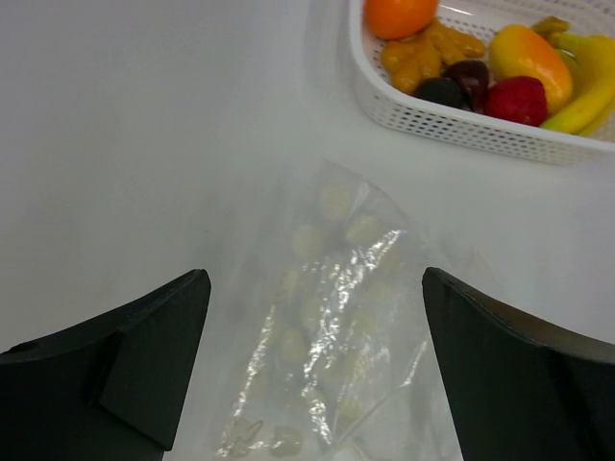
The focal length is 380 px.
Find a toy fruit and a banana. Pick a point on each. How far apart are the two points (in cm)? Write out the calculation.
Toy fruit: at (520, 52), depth ≈ 41.6 cm
Banana: at (594, 50), depth ≈ 42.3 cm
Gap across the image ≈ 8.8 cm
Depth gap = 42.3 - 41.6 = 0.7 cm
Straight-line distance = √(gap across the image² + depth gap²) = √(8.8² + 0.7²) = 8.8 cm
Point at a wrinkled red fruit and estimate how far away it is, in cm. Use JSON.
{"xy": [471, 74], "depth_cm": 40.4}
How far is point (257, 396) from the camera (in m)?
0.342
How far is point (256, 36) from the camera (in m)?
0.436
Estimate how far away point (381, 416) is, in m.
0.352
